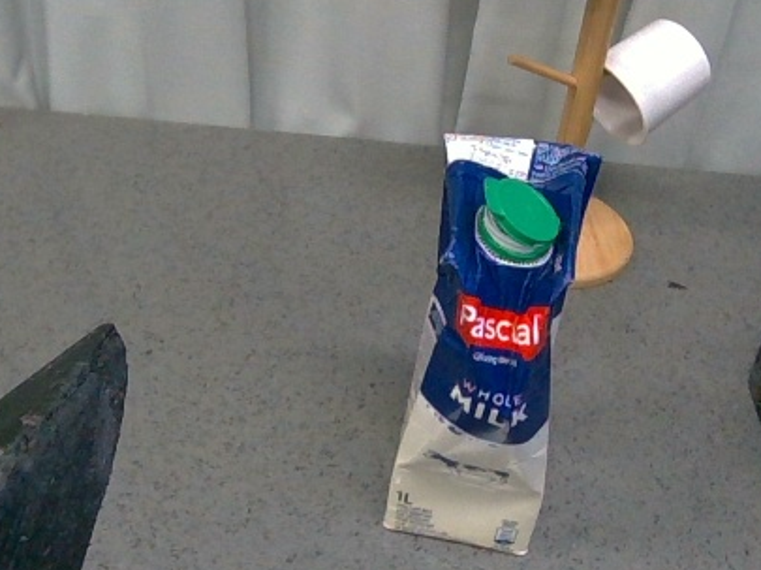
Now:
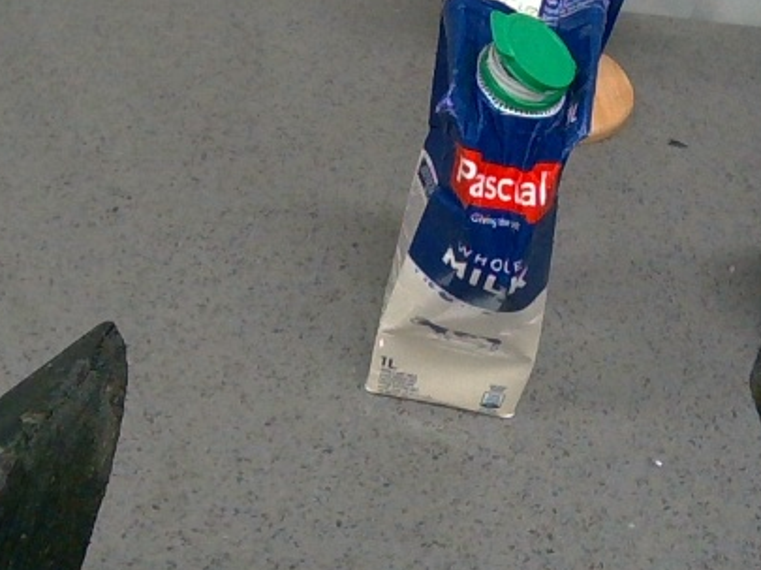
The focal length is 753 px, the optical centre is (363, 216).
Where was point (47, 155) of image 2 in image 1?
[88, 301]
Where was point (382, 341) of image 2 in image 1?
[398, 476]
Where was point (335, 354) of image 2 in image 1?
[354, 491]
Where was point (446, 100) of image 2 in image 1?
[448, 253]
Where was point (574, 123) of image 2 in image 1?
[559, 271]
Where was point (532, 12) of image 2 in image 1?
[521, 176]
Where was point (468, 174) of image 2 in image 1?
[470, 317]
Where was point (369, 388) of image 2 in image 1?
[386, 524]
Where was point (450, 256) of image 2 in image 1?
[456, 392]
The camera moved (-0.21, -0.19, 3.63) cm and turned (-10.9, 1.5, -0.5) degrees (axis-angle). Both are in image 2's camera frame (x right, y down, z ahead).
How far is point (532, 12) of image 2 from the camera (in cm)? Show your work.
Match in image 1: (521, 176)
Lens distortion: small
With the camera's turn undone = (521, 176) rotated by (10.9, -1.5, 0.5) degrees = (506, 31)
Disparity in x = 506 - 532 = -26 px
Pixels from centre = 506 - 363 = 143 px
Depth = (focal length × move right - pixels from centre × move ahead) / disparity = (753 × (-0.21) - 143 × 3.63) / (-26) = (-158.13 - 519.09) / (-26) = -677.22 / (-26) = 26.0 cm
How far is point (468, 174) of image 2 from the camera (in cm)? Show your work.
Match in image 1: (470, 317)
Lens distortion: small
With the camera's turn undone = (470, 317) rotated by (10.9, -1.5, 0.5) degrees = (449, 174)
Disparity in x = 449 - 468 = -19 px
Pixels from centre = 449 - 363 = 86 px
Depth = (focal length × move right - pixels from centre × move ahead) / disparity = (753 × (-0.21) - 86 × 3.63) / (-19) = (-158.13 - 312.18) / (-19) = -470.31 / (-19) = 24.8 cm
